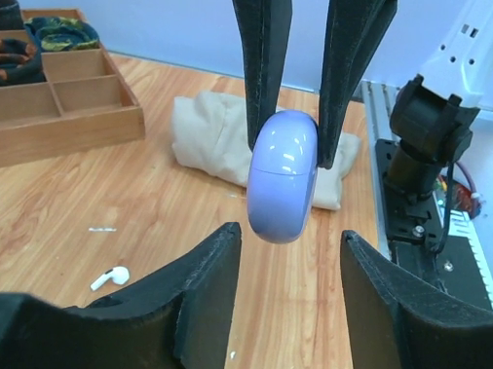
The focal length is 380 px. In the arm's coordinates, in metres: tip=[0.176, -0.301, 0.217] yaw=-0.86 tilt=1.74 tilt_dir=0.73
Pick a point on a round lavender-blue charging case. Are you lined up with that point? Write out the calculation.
Round lavender-blue charging case: at (282, 170)
Going straight down, the gripper lands at: (287, 233)
Offset right in the picture ≈ -0.007 m
Offset up in the picture ≈ -0.008 m (measured in the arm's xy plane; from this camera angle, the point appears above the landing spot)
Picture right, in the arm's axes = (cos(yaw), sin(yaw)) = (cos(-0.86), sin(-0.86)) = (0.652, -0.758)
Picture up, in the arm's axes = (-sin(yaw), cos(yaw)) = (0.758, 0.652)
Move = offset right × picture right + offset up × picture up = -0.007 × (0.652, -0.758) + (-0.008) × (0.758, 0.652) = (-0.011, 0.000) m
Target = tip + move = (0.176, -0.301) + (-0.011, 0.000) = (0.165, -0.301) m
Distance to move = √((-0.011)² + 0.000²) = 0.011 m
Lined up (within 0.02 m)? 0.011 < 0.02, so yes
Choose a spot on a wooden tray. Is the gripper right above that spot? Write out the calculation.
Wooden tray: at (28, 133)
Going straight down, the gripper lands at: (287, 233)
Offset right in the picture ≈ -0.277 m
Offset up in the picture ≈ 0.248 m
Picture right, in the arm's axes = (cos(yaw), sin(yaw)) = (cos(-0.86), sin(-0.86)) = (0.652, -0.758)
Picture up, in the arm's axes = (-sin(yaw), cos(yaw)) = (0.758, 0.652)
Move = offset right × picture right + offset up × picture up = -0.277 × (0.652, -0.758) + 0.248 × (0.758, 0.652) = (0.007, 0.372) m
Target = tip + move = (0.176, -0.301) + (0.007, 0.372) = (0.183, 0.071) m
Distance to move = √(0.007² + 0.372²) = 0.372 m
Lined up (within 0.02 m)? 0.372 ≥ 0.02, so no
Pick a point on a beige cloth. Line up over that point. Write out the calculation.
Beige cloth: at (208, 122)
Going straight down, the gripper lands at: (287, 233)
Offset right in the picture ≈ -0.085 m
Offset up in the picture ≈ 0.299 m
Picture right, in the arm's axes = (cos(yaw), sin(yaw)) = (cos(-0.86), sin(-0.86)) = (0.652, -0.758)
Picture up, in the arm's axes = (-sin(yaw), cos(yaw)) = (0.758, 0.652)
Move = offset right × picture right + offset up × picture up = -0.085 × (0.652, -0.758) + 0.299 × (0.758, 0.652) = (0.171, 0.259) m
Target = tip + move = (0.176, -0.301) + (0.171, 0.259) = (0.347, -0.042) m
Distance to move = √(0.171² + 0.259²) = 0.310 m
Lined up already (within 0.02 m)? 0.310 ≥ 0.02, so no
